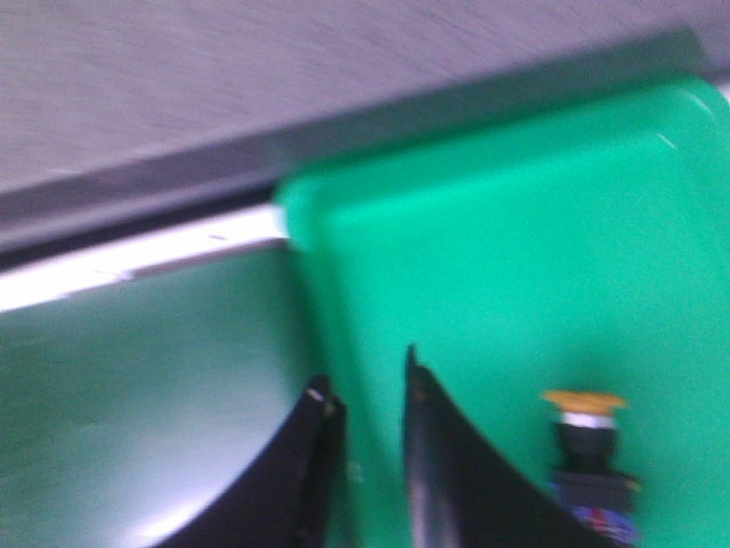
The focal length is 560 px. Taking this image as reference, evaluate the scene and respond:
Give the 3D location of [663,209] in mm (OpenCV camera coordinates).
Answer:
(176, -30, 330)

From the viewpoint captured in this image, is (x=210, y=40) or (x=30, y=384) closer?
(x=30, y=384)

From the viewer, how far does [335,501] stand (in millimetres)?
100

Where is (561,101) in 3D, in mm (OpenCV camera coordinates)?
(112, -89, 315)

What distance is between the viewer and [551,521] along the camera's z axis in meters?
0.064

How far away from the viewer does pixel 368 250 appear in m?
0.335

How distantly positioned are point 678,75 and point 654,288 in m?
0.119

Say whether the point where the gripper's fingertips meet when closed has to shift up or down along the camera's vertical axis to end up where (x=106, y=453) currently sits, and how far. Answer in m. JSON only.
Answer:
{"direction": "down", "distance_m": 0.051}

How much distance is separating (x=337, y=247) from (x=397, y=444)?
0.117 metres

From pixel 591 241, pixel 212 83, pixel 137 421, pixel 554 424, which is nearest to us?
pixel 137 421

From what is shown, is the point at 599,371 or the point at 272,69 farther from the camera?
the point at 599,371

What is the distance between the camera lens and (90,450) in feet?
0.806

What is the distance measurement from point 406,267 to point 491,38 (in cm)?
13.2

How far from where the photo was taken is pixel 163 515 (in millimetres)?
237

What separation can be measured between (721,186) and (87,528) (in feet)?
1.172

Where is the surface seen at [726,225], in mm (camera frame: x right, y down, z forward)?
(202, -20, 315)

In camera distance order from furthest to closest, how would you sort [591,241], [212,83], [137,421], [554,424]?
[591,241] → [554,424] → [212,83] → [137,421]

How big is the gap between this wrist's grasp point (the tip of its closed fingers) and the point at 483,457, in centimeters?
4.1

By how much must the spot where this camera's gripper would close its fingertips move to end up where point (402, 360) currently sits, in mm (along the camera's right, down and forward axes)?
(20, 24, 201)

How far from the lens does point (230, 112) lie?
0.863 ft

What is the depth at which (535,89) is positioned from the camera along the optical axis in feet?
0.909

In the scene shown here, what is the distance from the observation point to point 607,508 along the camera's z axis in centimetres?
26.0

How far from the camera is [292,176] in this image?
31.4 cm

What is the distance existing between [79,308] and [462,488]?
9.45 inches

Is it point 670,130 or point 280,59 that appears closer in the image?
point 280,59

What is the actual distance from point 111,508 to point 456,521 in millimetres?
223

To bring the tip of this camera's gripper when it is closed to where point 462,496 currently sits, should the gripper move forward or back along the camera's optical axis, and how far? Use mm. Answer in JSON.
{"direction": "back", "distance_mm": 47}
